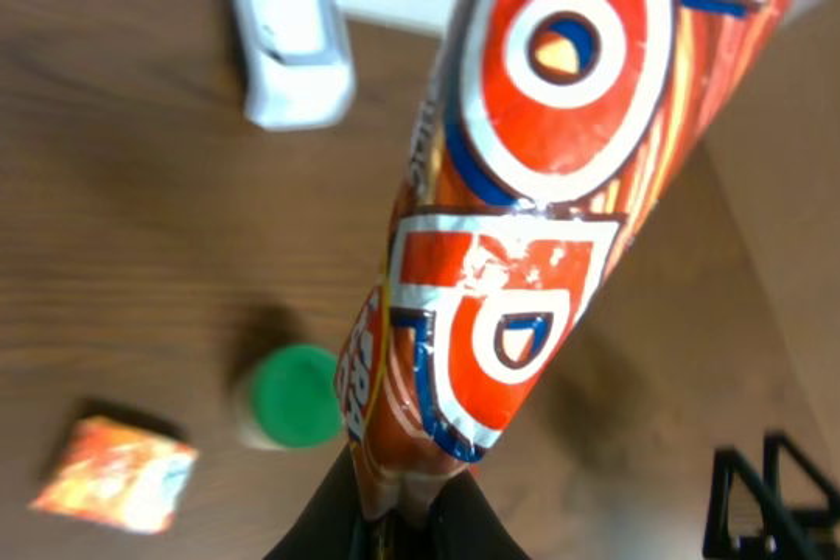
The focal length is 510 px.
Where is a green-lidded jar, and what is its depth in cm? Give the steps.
Pixel: (287, 411)
Opposite edges: (281, 349), (291, 448)
Size in pixels = √((291 − 281)² + (448 − 349)²) = 100 px
True size ≈ 6.2 cm
Depth = focal length × true size ÷ size in pixels = 510 × 6.2 ÷ 100 = 31.6 cm
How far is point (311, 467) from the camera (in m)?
0.400
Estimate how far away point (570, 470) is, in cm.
53.0
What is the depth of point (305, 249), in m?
0.453
